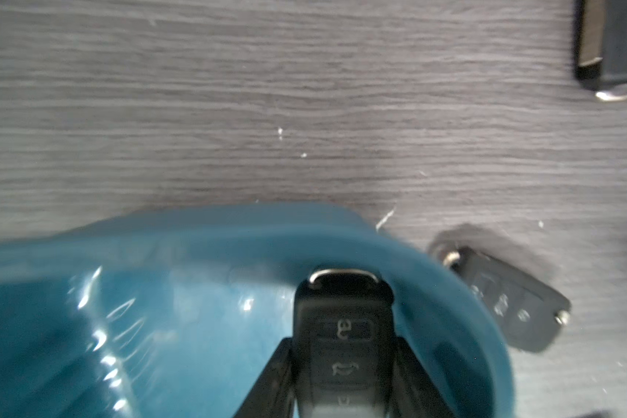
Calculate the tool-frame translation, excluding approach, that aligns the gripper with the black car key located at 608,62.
9.8 cm to the right; 9.4 cm up.
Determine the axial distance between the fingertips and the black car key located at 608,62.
4.1 cm.
